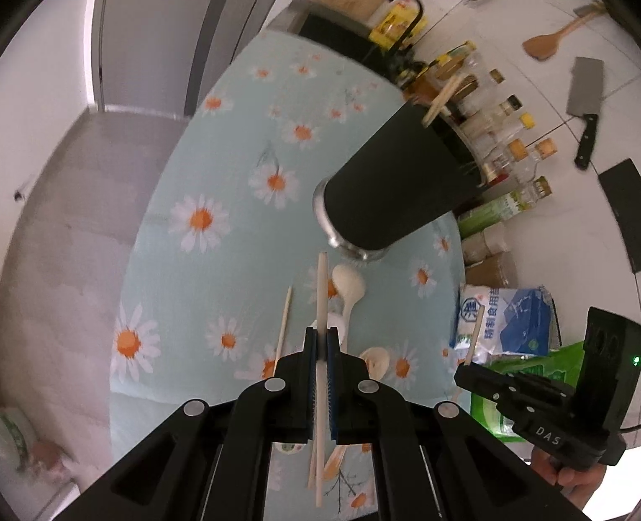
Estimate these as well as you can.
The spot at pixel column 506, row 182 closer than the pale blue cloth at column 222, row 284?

No.

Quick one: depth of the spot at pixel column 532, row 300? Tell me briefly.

Depth: 30.2cm.

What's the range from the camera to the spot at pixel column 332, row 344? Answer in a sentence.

It's about 10.4cm away.

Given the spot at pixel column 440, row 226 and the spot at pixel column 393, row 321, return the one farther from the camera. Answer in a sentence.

The spot at pixel column 440, row 226 is further away.

